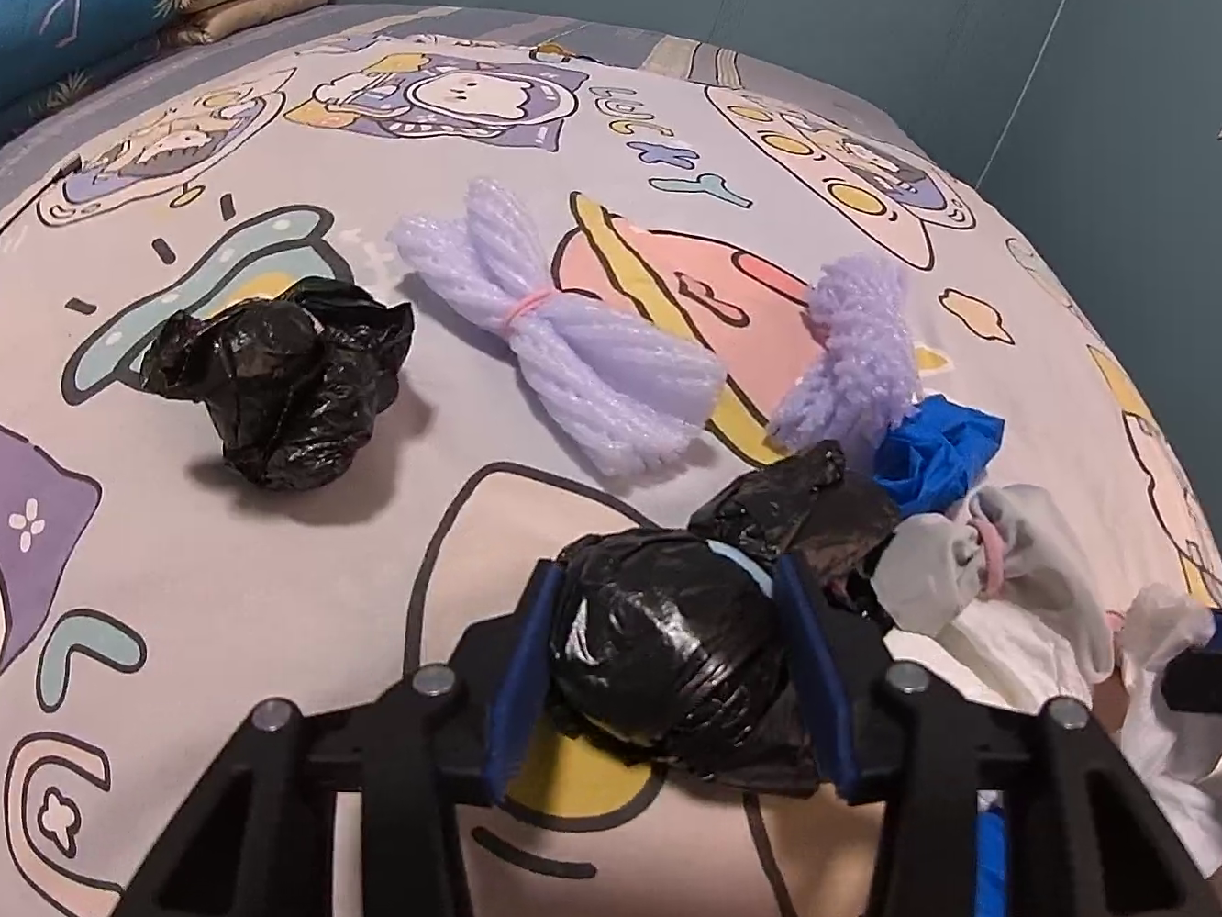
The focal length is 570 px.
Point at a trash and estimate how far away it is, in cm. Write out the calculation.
Pixel: (813, 506)
Opposite edges: (749, 473), (849, 573)
Size in pixels = √((849 − 749)² + (573 − 473)²) = 141 px
Physical size ≈ 3.8 cm
Distance = focal length × physical size ÷ size in pixels = 570 × 3.8 ÷ 141 = 15.4 cm
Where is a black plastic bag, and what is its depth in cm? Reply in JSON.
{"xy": [293, 377], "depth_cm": 12.2}
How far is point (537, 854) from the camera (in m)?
0.093
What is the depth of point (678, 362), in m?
0.183
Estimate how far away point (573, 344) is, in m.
0.188
